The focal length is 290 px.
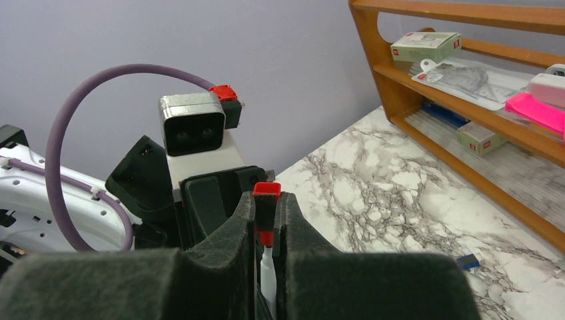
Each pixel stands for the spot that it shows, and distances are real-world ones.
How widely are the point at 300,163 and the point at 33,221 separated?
0.54 metres

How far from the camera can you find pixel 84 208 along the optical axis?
308 millimetres

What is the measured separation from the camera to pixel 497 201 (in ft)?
1.37

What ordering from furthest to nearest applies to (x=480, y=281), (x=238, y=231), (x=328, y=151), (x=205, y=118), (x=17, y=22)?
(x=328, y=151) > (x=17, y=22) > (x=480, y=281) > (x=205, y=118) > (x=238, y=231)

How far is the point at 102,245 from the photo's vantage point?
1.069 feet

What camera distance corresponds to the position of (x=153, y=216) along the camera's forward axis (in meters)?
0.27

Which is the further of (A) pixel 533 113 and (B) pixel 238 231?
(A) pixel 533 113

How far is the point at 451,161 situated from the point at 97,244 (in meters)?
0.55

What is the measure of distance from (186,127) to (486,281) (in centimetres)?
40.7

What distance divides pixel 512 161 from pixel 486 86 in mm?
159

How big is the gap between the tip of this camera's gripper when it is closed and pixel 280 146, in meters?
0.64

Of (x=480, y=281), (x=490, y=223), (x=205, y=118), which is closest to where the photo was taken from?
(x=205, y=118)

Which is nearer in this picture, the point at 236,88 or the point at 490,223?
the point at 490,223

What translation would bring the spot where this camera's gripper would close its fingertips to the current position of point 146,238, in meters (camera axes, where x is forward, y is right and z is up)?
(0.156, -0.139, -0.063)

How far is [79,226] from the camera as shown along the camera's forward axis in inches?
12.46

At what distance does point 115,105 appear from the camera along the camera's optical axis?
2.024ft

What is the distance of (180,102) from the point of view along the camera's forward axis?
196mm

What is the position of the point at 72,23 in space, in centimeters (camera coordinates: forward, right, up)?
(53.4, -39.7, 26.0)

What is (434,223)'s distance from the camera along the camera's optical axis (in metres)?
0.46

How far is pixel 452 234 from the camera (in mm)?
432

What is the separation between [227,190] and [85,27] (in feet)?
1.82

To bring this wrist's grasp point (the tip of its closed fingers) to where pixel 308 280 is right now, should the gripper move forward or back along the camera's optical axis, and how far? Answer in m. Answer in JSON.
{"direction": "back", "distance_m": 0.117}

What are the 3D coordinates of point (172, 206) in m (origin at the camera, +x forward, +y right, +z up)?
(0.268, -0.105, -0.041)

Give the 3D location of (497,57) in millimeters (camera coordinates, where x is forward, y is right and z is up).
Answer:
(447, 333, 164)

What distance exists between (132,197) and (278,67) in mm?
527

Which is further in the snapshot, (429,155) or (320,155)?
(320,155)

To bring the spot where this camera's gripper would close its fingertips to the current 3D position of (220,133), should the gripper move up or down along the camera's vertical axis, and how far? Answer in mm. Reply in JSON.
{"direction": "up", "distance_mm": 39}
